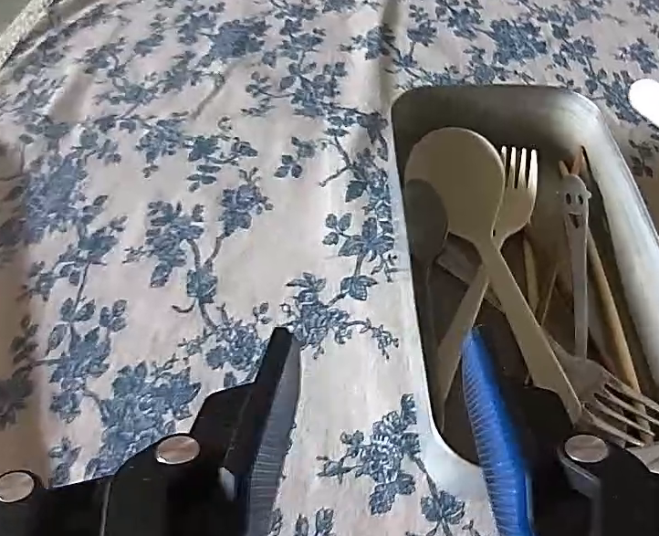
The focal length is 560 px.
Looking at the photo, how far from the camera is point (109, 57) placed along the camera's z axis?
421 millimetres

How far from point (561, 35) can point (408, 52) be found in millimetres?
140

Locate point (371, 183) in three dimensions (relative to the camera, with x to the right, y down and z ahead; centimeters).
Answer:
(2.4, -4.9, 32.7)

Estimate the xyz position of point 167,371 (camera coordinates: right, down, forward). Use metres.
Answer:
(-0.079, 0.051, 0.264)

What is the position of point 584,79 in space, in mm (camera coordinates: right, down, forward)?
(194, -141, 379)

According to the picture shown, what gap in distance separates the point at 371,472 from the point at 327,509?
0.084 ft

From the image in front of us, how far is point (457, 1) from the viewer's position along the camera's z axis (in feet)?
1.468

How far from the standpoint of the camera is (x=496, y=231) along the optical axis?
28.6cm

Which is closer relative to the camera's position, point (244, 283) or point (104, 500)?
point (104, 500)

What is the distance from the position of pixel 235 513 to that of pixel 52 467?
0.204 meters

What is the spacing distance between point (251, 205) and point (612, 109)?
0.266 meters

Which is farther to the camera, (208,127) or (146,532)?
(208,127)

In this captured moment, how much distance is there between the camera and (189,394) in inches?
10.13

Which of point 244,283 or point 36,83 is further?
point 36,83

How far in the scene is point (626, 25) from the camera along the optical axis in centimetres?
42.7

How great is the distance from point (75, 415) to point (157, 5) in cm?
38.5

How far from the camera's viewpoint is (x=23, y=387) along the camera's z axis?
0.853 feet

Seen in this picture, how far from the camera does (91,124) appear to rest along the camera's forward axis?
36.9 cm

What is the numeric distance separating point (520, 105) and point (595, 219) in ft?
0.261

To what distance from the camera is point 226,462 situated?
86mm

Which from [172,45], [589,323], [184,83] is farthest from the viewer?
[172,45]

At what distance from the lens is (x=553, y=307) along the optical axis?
268 mm

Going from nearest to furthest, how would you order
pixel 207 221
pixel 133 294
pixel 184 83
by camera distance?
1. pixel 133 294
2. pixel 207 221
3. pixel 184 83
